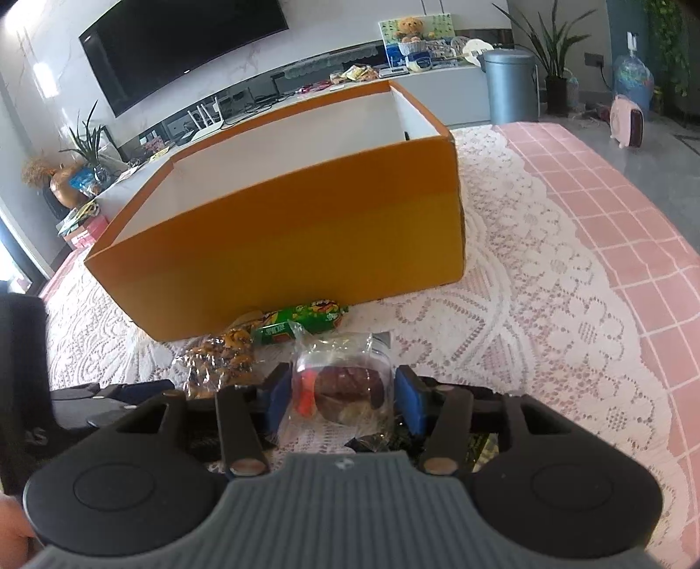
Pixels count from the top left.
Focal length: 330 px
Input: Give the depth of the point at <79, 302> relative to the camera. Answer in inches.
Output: Roughly 16.5 inches from the viewpoint.
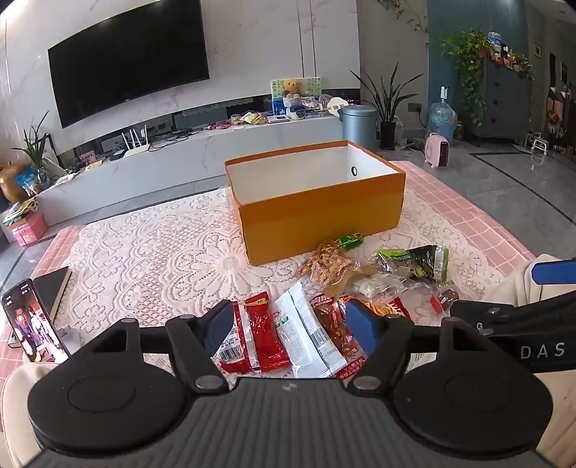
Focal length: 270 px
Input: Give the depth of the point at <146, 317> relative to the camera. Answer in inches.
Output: Roughly 14.3 inches from the viewpoint.
